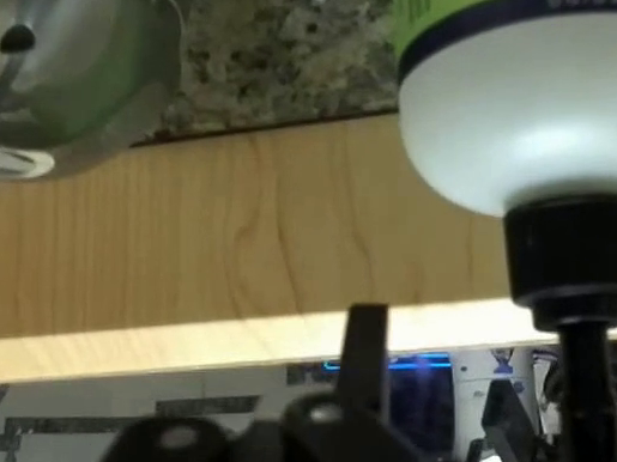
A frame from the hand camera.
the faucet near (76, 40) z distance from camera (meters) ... 0.199
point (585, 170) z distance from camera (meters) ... 0.160
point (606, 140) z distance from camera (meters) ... 0.156
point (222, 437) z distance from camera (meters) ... 0.117
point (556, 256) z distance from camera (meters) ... 0.162
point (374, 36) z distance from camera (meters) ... 0.265
